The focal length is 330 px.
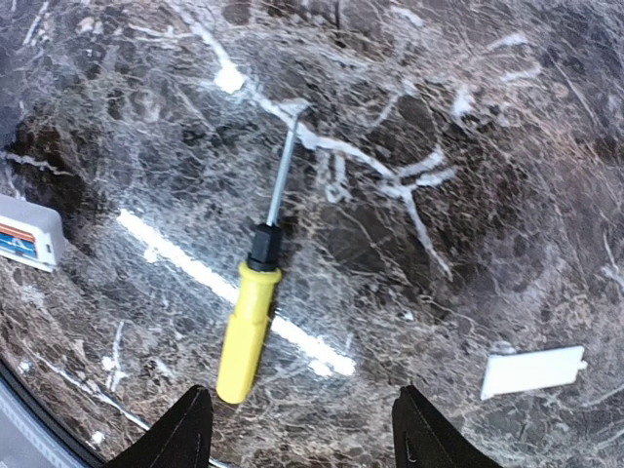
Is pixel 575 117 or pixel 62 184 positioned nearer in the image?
pixel 575 117

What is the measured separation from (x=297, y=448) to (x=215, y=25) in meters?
0.242

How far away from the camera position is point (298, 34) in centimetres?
13.4

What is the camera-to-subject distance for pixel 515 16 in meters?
0.112

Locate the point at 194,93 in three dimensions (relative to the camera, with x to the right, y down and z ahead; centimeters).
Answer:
(-5.3, -7.0, 14.9)

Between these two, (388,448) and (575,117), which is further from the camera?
(388,448)

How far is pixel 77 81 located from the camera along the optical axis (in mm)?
161

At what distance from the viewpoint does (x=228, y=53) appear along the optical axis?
0.465 ft

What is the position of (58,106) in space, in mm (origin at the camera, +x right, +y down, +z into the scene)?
(-161, -84, 168)

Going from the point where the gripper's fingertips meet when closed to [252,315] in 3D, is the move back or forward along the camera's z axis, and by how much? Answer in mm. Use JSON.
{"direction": "forward", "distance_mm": 52}

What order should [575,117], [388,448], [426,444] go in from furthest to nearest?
[388,448] > [575,117] > [426,444]

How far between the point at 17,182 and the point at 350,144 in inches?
9.53

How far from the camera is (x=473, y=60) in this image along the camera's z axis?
12.1 cm

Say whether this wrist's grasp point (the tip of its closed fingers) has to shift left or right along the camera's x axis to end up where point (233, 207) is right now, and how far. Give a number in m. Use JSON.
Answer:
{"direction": "left", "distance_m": 0.033}

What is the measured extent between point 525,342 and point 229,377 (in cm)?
15.2

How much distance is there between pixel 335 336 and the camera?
0.517 ft

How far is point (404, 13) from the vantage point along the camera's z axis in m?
0.123

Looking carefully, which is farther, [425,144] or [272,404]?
[272,404]

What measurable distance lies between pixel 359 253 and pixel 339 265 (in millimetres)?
10

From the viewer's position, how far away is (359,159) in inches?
5.52

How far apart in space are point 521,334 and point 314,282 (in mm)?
110

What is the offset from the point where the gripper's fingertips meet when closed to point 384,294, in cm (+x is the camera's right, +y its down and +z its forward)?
(3.7, -2.4, 5.5)

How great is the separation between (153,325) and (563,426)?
26.3 centimetres

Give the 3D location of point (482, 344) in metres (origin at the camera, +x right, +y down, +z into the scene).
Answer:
(0.089, 0.055, 0.144)

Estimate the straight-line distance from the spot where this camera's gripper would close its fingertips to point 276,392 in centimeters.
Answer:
8.6

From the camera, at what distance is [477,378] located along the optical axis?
147 millimetres

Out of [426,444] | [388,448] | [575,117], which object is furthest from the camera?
[388,448]
